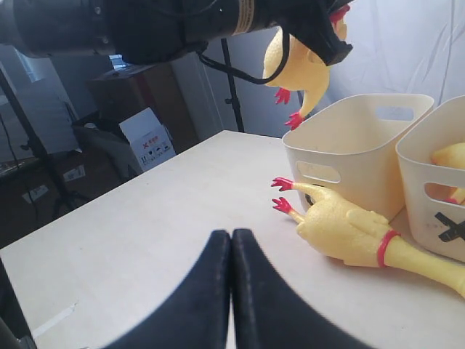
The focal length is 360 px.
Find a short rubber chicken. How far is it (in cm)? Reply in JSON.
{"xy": [351, 234], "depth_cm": 47.2}
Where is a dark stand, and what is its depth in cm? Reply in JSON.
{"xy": [233, 101], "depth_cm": 125.1}
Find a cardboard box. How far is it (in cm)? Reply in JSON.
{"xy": [146, 147], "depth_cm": 203.6}
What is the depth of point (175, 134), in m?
2.328
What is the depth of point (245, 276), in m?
0.086
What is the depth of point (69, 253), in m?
0.741
